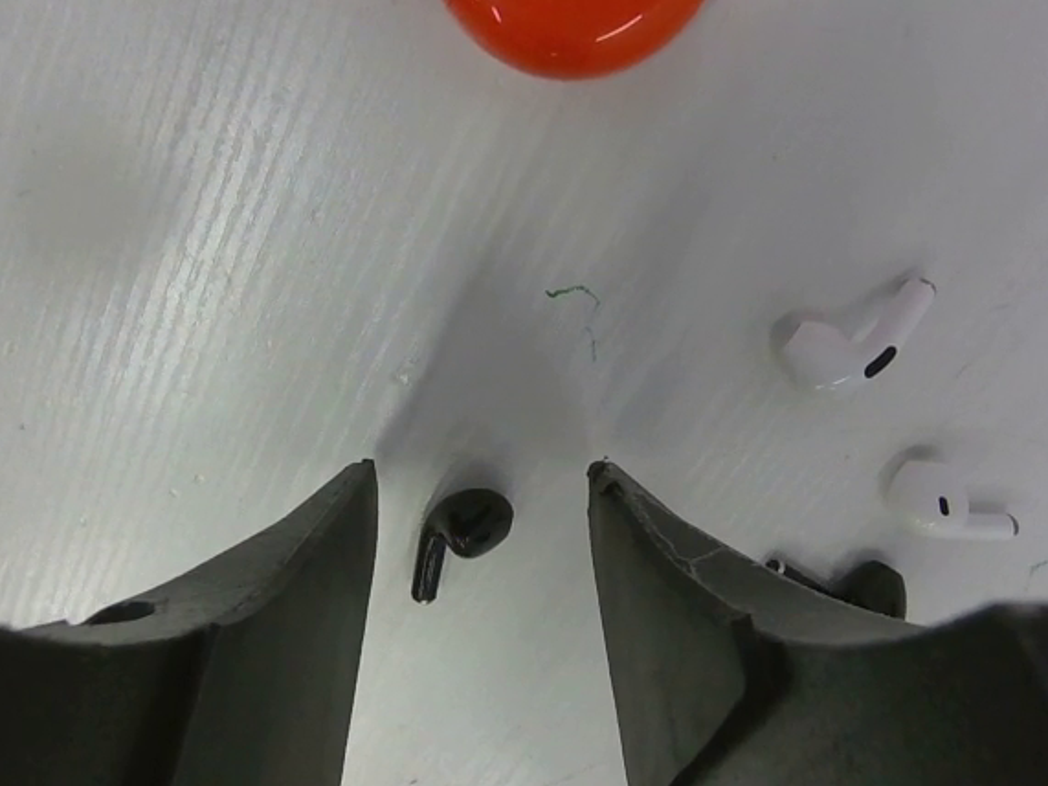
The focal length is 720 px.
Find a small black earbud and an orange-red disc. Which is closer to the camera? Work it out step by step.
Small black earbud: pixel (468, 522), depth ≈ 15.5 cm
Orange-red disc: pixel (558, 15), depth ≈ 11.0 cm
Compare the depths: 11.0 < 15.5
Answer: orange-red disc
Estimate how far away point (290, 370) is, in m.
0.148
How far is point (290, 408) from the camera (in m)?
0.151
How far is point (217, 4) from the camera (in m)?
0.124
